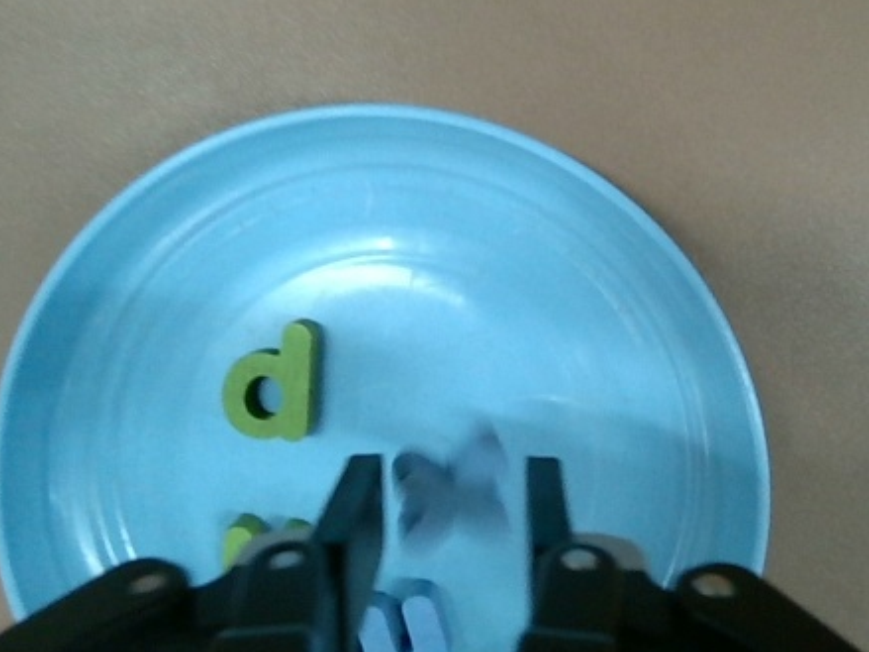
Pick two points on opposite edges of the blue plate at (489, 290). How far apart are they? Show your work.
True size ≈ 19.0 cm
Opposite edges: (26, 317), (767, 485)
Size in pixels = √((767 − 26)² + (485 − 317)²) = 760 px
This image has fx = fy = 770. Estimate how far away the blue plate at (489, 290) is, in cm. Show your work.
Depth = focal length × true size / size in pixels = 770 × 19.0 / 760 = 19.2 cm
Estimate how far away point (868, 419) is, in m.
0.217
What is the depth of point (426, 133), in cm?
19.2
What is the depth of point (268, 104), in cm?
21.6
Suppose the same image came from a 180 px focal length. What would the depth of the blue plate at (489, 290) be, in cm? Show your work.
Depth = focal length × true size / size in pixels = 180 × 19.0 / 760 = 4.5 cm
